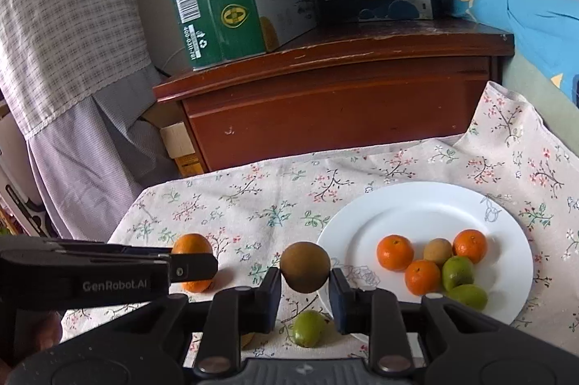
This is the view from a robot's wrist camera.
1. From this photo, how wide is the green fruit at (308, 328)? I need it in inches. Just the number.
1.1
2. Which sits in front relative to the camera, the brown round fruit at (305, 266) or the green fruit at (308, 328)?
brown round fruit
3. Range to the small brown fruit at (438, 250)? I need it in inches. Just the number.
9.5
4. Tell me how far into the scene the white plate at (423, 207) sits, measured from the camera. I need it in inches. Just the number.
12.5
